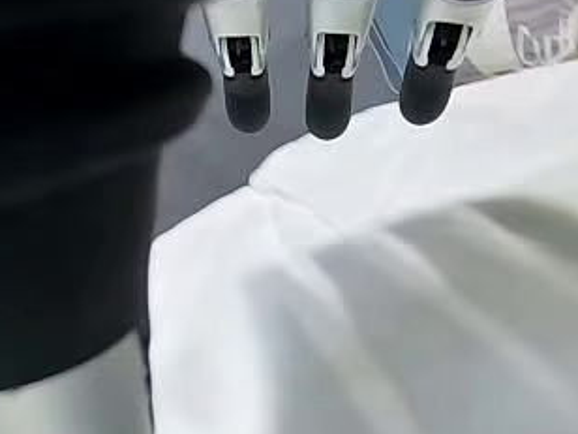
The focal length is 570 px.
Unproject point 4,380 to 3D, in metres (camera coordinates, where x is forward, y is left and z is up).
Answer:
(0.062, 0.032, -0.019)

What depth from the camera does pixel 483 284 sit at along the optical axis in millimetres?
192

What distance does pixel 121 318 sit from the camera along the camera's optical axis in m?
0.068

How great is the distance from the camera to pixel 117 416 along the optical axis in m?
0.073

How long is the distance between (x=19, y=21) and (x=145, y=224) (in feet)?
0.086

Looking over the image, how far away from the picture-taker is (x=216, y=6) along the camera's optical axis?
0.153 meters

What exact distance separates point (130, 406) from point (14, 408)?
0.015 metres

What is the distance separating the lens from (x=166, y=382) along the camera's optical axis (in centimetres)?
21.3

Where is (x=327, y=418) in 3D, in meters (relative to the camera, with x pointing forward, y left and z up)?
(0.167, -0.011, -0.060)

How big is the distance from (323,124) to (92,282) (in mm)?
129

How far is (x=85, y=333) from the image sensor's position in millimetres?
64

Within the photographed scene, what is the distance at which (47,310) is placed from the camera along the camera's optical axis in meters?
0.060

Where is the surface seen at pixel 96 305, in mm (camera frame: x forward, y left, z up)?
(64, 22, -10)

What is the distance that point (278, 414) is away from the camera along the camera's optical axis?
0.175 m

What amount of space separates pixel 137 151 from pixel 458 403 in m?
0.132

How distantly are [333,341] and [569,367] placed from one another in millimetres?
72

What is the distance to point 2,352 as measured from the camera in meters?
0.060

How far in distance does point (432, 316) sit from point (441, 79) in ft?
0.252
